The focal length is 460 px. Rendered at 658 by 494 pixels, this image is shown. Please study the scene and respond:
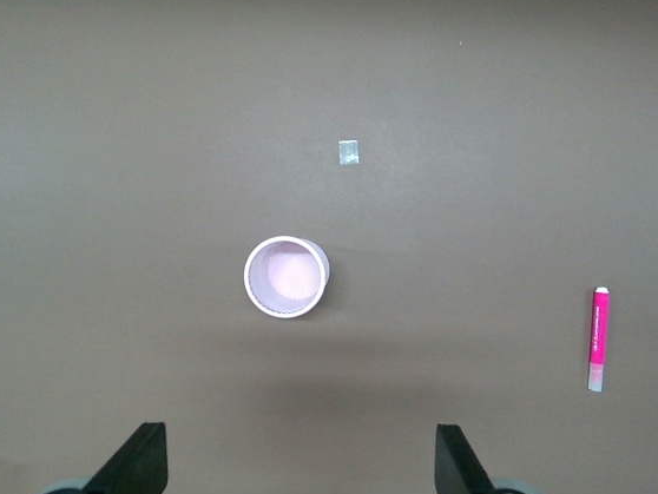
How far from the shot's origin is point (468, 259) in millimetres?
568

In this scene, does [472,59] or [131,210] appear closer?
[472,59]

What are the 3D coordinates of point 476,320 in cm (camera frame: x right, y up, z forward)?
(18.7, -9.3, 57.3)

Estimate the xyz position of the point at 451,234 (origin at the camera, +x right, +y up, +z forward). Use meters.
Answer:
(0.152, 0.016, 0.568)

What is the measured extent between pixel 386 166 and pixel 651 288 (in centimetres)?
36.1

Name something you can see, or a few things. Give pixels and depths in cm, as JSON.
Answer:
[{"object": "table", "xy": [302, 468], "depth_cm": 60.2}]

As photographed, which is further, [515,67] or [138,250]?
[138,250]

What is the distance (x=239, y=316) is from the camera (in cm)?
59.5

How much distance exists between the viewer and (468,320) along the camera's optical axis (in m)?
0.57

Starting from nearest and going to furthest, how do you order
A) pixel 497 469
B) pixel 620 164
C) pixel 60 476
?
pixel 620 164 < pixel 497 469 < pixel 60 476

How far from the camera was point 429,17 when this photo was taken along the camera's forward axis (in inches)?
21.73

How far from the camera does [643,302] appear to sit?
55.8 centimetres

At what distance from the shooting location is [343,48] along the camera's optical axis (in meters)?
0.56

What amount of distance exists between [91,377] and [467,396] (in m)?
0.51

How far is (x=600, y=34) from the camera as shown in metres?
0.54

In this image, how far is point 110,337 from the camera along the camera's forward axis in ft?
2.00

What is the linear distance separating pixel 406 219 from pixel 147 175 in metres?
0.34

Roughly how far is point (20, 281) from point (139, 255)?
6.81 inches
